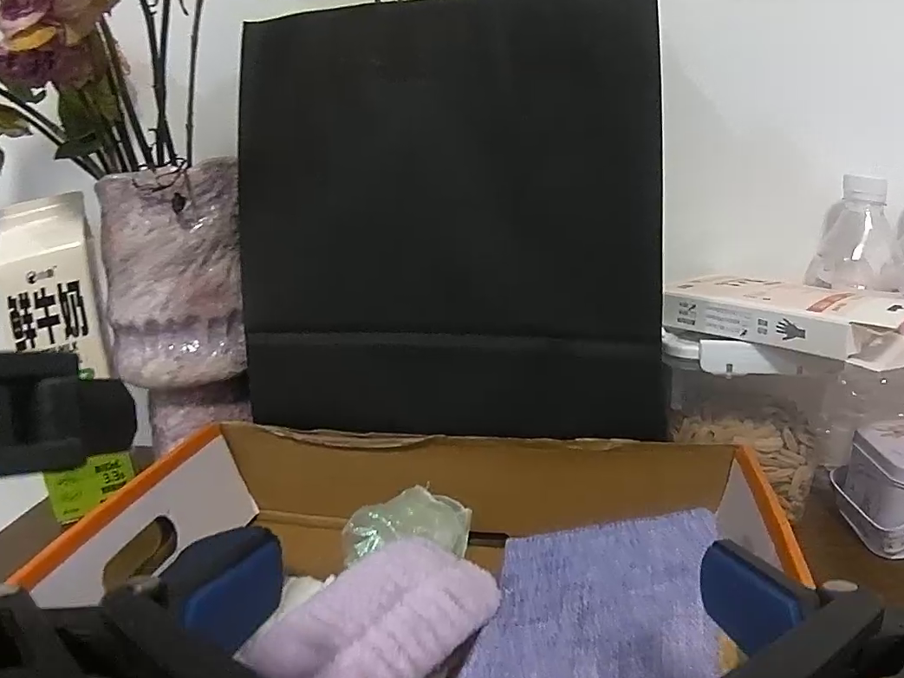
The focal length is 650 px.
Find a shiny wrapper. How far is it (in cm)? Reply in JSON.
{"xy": [411, 518], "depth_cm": 30.9}
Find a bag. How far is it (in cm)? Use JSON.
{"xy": [450, 201], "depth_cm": 34.2}
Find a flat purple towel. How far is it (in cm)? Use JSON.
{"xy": [606, 613], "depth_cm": 23.4}
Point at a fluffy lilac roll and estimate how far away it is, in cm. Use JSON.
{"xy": [380, 622], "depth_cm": 22.1}
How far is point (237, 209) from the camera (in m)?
0.38
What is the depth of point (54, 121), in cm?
36.6
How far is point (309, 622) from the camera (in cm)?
21.5
